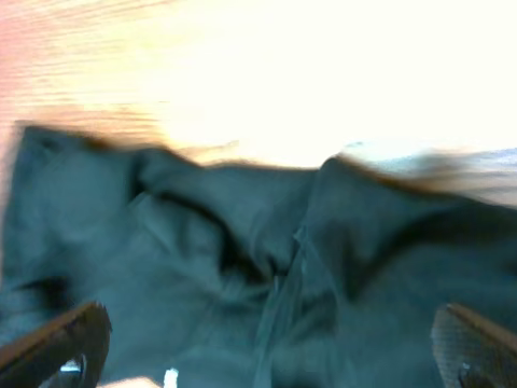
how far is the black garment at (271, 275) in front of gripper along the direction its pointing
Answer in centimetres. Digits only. 9.6
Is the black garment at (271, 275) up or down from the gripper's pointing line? down
